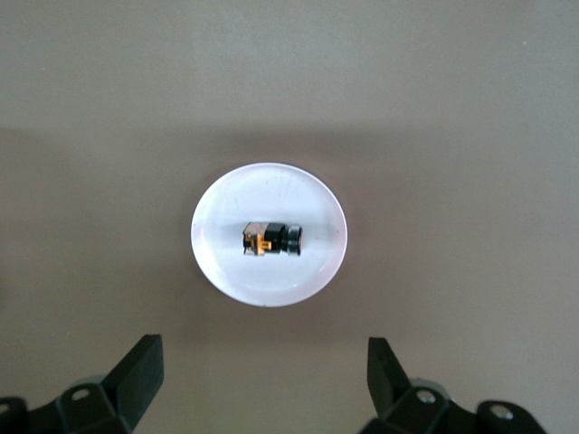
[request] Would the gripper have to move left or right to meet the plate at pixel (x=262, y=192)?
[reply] left
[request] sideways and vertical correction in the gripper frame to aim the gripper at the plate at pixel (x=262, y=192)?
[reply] left 2.1 cm, then up 6.2 cm
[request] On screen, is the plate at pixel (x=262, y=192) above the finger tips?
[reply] yes
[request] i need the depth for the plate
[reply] 41.3 cm
